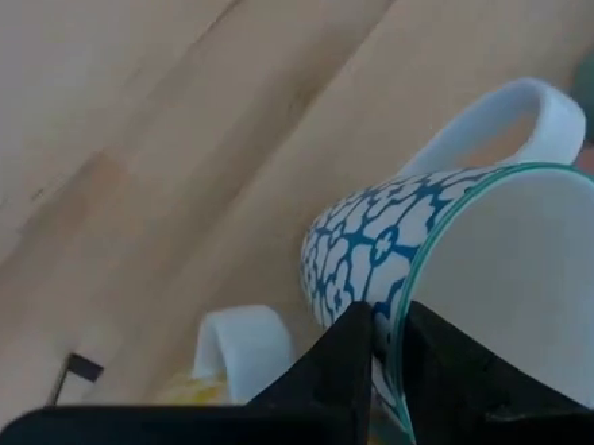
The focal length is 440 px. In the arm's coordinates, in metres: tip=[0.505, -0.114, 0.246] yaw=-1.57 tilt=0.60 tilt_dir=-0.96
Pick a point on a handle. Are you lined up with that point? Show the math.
Handle: at (563, 140)
Where the gripper would land, going straight down: (199, 268)
Error right in the picture ≈ 0.048 m
Error up in the picture ≈ 0.048 m
Picture right, in the arm's axes = (cos(yaw), sin(yaw)) = (cos(-1.57), sin(-1.57)) = (0.001, -1.000)
Picture up, in the arm's axes = (-sin(yaw), cos(yaw)) = (1.000, 0.001)
Move = error right × picture right + error up × picture up = 0.048 × (0.001, -1.000) + 0.048 × (1.000, 0.001) = (0.048, -0.048) m
Target = tip + move = (0.505, -0.114) + (0.048, -0.048) = (0.553, -0.162) m
Distance to move = √(0.048² + (-0.048)²) = 0.068 m
Lined up (within 0.02 m)? 0.068 ≥ 0.02, so no
